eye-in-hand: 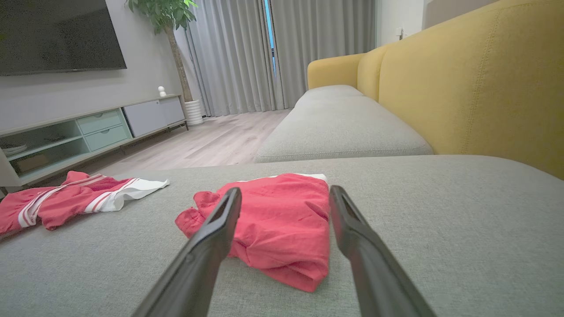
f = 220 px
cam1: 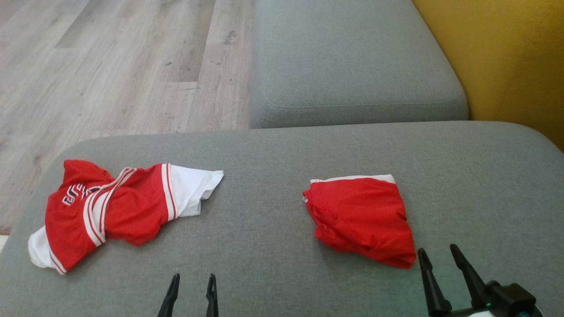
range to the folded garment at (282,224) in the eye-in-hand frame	23 cm
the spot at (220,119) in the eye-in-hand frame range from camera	354 cm
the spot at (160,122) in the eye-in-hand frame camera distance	259 cm
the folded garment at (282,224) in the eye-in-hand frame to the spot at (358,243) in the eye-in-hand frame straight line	16 cm
